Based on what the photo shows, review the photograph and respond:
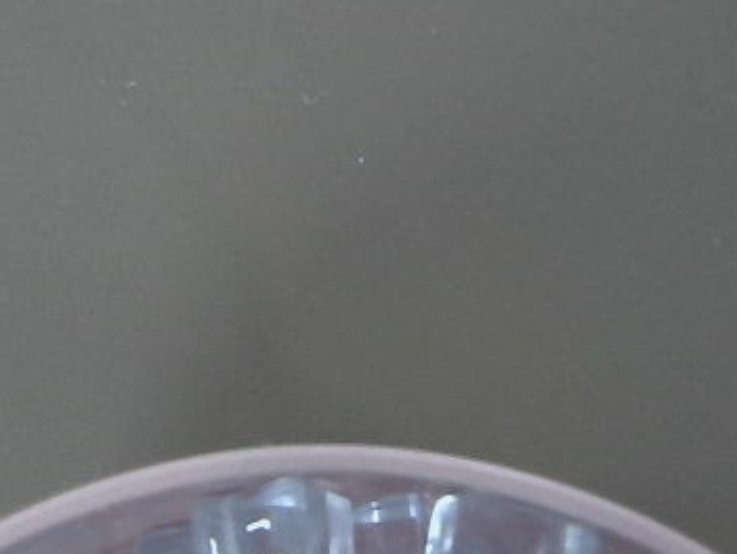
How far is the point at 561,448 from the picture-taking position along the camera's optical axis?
0.738ft

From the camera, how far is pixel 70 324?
0.233m

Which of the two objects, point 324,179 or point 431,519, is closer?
point 431,519

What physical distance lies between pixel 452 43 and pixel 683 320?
85 millimetres

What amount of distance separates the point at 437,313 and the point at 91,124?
9.5 cm

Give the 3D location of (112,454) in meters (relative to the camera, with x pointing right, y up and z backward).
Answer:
(-0.059, -0.041, -0.231)

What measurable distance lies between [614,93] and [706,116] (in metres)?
0.022

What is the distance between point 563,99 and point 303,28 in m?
0.066

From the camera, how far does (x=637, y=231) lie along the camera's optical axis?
227 mm

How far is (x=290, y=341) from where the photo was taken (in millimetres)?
230

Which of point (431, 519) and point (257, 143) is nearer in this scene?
point (431, 519)

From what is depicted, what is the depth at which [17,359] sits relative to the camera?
0.233m

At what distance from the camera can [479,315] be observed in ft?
0.749

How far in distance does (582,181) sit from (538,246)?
0.74 inches

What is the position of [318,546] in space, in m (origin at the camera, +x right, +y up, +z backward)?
(-0.009, -0.049, -0.184)

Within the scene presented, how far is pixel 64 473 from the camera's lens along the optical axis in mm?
231

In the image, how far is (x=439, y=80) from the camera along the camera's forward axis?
0.233 m

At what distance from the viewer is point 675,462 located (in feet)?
0.732

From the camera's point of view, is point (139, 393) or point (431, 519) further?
point (139, 393)

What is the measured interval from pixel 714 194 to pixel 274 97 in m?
0.108

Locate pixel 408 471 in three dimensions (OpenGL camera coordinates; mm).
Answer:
(8, -37, -188)
